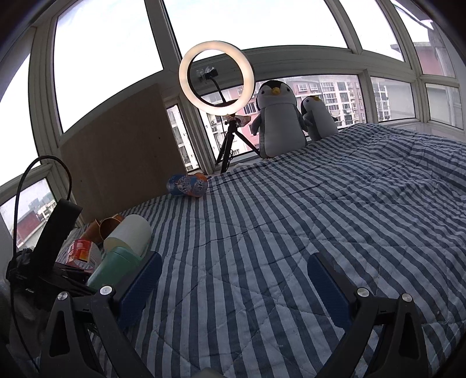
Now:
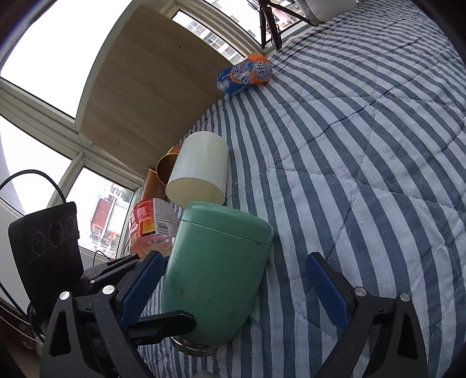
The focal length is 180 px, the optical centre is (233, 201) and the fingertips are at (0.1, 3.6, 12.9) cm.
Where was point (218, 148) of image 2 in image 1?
[145, 232]
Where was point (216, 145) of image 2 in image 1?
[145, 229]
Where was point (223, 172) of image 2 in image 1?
[142, 247]
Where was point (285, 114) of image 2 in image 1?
[193, 226]
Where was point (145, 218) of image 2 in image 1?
[83, 250]
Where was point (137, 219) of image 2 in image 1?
[76, 248]
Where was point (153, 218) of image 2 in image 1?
[88, 253]
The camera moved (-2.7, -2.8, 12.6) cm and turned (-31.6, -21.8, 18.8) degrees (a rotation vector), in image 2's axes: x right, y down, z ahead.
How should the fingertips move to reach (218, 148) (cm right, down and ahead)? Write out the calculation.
In image 1: (145, 232)
Lens distortion: too large to triangulate
Estimated depth ≈ 23.0 cm
Right of the camera ≈ -1.9 cm
Down from the camera ≈ -7.0 cm
From the fingertips = (right, down, depth) - fingertips = (-1.9, -7.0, 23.0) - (0.1, 3.6, 12.9) = (-2.0, -10.6, 10.1) cm
Is that point where the fingertips would close? no
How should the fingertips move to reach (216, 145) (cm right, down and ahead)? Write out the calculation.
In image 1: (145, 229)
Lens distortion: small
Without the rotation = (145, 229) rotated by (31.6, 21.8, -18.8) degrees = (215, 144)
Parallax in x = 215 - 216 = -1 px, too small to triangulate
Estimated depth ≈ 23.0 cm
Right of the camera ≈ -2.2 cm
Down from the camera ≈ -7.5 cm
From the fingertips = (right, down, depth) - fingertips = (-2.2, -7.5, 23.0) - (0.1, 3.6, 12.9) = (-2.3, -11.1, 10.1) cm
Is that point where the fingertips would close? no
